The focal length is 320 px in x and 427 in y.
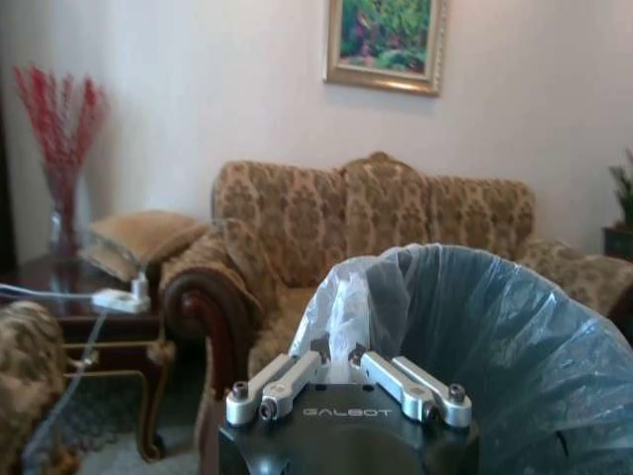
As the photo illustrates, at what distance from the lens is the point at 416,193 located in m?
1.920

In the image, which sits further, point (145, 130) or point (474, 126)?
point (474, 126)

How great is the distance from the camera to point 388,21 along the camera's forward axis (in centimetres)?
202.8

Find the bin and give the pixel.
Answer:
(464, 347)

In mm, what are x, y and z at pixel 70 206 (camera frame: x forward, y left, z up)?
(1674, 1315, 125)

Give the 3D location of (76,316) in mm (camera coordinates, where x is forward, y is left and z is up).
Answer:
(1167, 897, -216)

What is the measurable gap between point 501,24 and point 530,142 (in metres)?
0.664

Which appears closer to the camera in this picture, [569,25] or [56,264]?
[56,264]

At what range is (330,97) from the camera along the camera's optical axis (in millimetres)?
2039

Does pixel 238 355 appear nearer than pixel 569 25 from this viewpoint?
Yes

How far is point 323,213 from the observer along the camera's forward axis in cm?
180.9

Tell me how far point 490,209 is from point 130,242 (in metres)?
1.986

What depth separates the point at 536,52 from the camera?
2.252 meters

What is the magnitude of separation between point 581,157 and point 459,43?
1.210 metres

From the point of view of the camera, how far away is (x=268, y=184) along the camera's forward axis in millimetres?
1744

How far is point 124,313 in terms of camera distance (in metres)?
1.186

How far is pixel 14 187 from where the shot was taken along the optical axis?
5.813 ft

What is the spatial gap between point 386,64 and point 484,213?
937 millimetres
